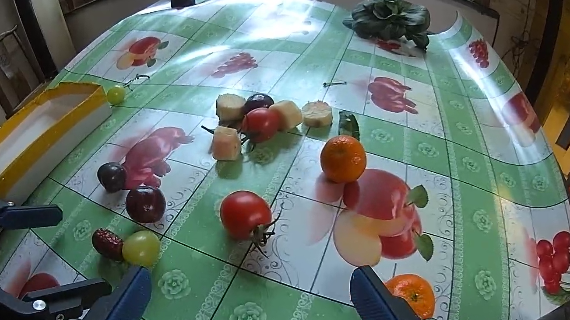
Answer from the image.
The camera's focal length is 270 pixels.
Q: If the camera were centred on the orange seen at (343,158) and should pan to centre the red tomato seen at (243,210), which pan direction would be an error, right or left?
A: right
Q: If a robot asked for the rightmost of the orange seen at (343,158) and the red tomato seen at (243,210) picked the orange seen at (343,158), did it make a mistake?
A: no
